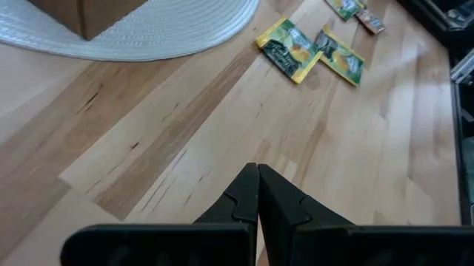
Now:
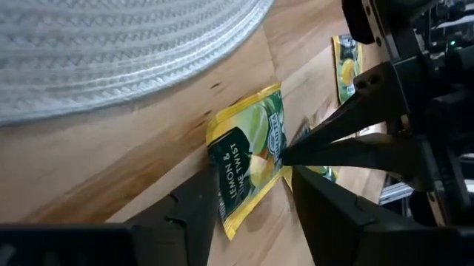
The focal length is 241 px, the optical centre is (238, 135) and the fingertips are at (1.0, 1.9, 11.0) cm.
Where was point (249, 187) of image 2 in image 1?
[297, 62]
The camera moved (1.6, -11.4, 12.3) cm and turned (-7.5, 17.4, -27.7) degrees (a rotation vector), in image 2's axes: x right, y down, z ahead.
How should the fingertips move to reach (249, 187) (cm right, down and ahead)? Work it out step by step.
Same point in image 1: (297, 62)
Lens distortion: small
Without the rotation = (297, 62) rotated by (7.5, -17.4, 27.7) degrees = (261, 50)
Shift in y = 50 - 187 = -137 px
Pixels from centre = 50 - 135 = -85 px
Depth = (focal length * move down - pixels from centre * move ahead) / shift = (241 * (-11.4) - (-85) * 12.3) / (-137) = (-2747.4 - (-1045.5)) / (-137) = -1701.9 / (-137) = 12.4 cm
Right of the camera = (x - centre x) * depth / focal length = (249 - 238) * 12.4 / 241 = 0.6 cm
Down from the camera = (y - centre y) * depth / focal length = (187 - 135) * 12.4 / 241 = 2.7 cm
From the fingertips = (right, down, depth) - fingertips = (0.6, 2.7, 12.4) - (1.0, 1.9, 11.0) = (-0.4, 0.8, 1.4) cm
Between the fingers? maybe
